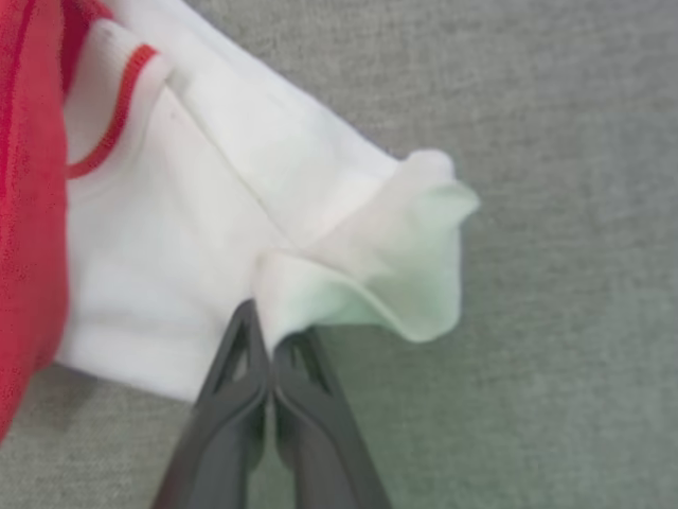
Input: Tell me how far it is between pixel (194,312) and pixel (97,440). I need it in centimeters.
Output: 3.4
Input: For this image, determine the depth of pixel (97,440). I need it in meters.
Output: 0.100
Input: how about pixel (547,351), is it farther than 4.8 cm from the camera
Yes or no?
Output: yes
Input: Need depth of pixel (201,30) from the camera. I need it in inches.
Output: 4.4
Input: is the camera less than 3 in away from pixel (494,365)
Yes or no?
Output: no
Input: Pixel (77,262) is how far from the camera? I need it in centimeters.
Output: 10.6
